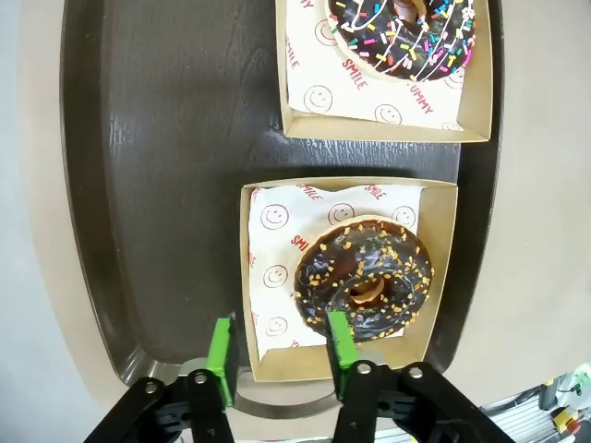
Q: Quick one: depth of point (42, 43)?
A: The camera is 6.5 in from point (42, 43).
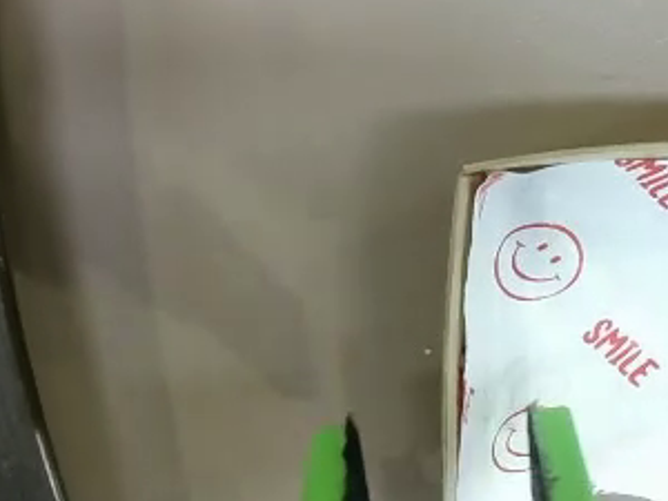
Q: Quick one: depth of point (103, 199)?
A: The camera is 6.3 in from point (103, 199).
